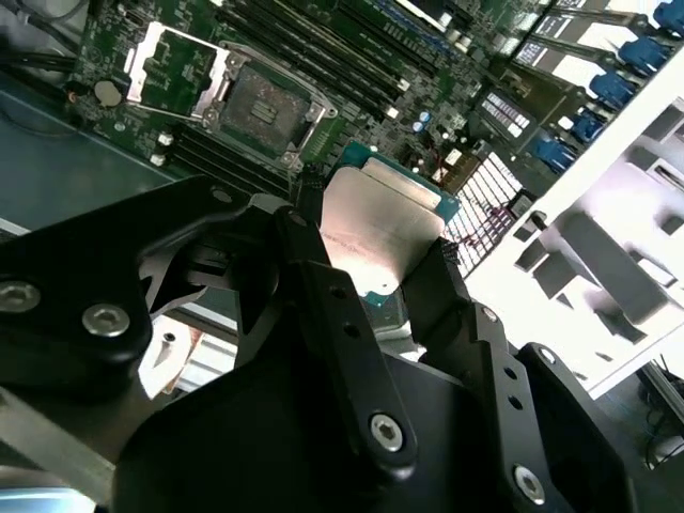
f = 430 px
For pixel (630, 270) and pixel (419, 207), whose distance to the camera is larger?
Answer: Pixel (630, 270).
Pixel (447, 327) — depth? Round it.
Answer: 12 cm.
How far away from the viewer does pixel (487, 180) sit? Round it.
Answer: 31 cm.
Estimate how far from the lens pixel (160, 346) is. Round it.
Answer: 46 cm.
